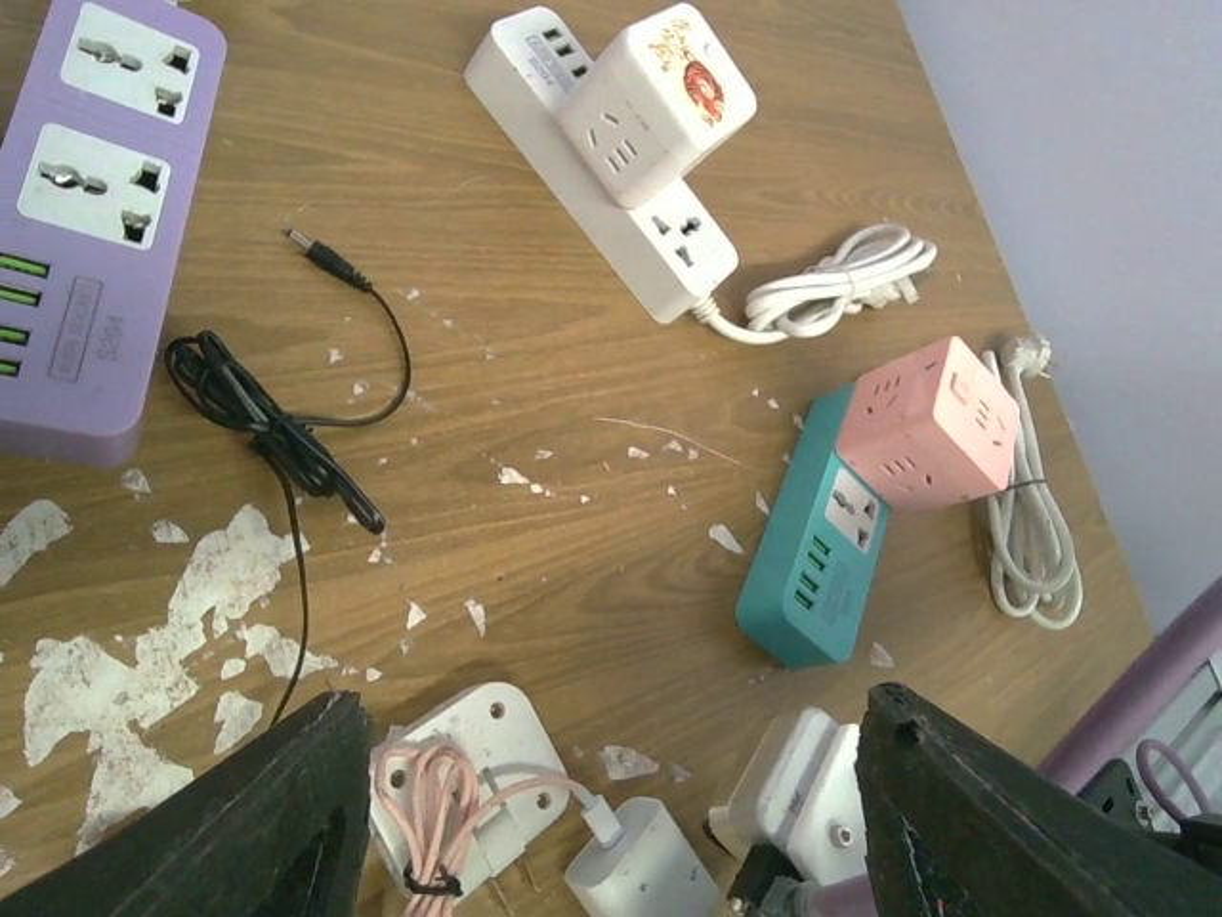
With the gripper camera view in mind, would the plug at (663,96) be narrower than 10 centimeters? Yes
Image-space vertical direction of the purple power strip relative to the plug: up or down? down
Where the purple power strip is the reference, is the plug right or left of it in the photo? right
